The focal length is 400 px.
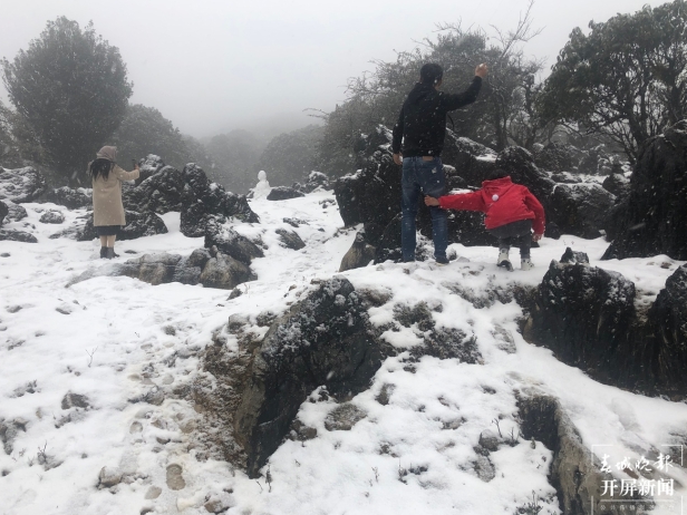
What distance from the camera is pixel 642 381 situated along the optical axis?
3.45 m

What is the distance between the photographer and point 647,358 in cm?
346

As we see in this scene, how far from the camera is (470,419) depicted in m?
3.37

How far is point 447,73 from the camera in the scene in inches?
630

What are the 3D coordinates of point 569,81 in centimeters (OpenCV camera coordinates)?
(582, -453, 1032)

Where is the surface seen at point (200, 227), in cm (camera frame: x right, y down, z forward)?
(-361, -75, 1002)

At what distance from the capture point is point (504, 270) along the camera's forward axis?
15.8 feet

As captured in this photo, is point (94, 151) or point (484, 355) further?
point (94, 151)

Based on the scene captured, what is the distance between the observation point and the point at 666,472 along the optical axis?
2.78m

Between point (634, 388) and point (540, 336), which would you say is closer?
point (634, 388)

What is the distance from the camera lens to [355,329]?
13.0ft

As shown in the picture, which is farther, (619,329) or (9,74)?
(9,74)

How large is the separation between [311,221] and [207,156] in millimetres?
26891

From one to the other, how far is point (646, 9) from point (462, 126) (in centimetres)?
622

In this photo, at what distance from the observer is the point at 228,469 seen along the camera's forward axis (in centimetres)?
324

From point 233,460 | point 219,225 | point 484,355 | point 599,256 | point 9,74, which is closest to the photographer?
point 233,460

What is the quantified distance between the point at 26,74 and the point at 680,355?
2457cm

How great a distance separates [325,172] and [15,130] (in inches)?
591

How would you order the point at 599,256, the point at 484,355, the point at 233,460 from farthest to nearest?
the point at 599,256, the point at 484,355, the point at 233,460

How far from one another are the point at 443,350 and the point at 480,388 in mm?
530

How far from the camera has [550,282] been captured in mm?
4135

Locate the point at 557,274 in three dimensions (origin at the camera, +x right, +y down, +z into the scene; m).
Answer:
(2.18, 0.18, 4.09)

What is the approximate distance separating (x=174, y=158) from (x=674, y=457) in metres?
31.4
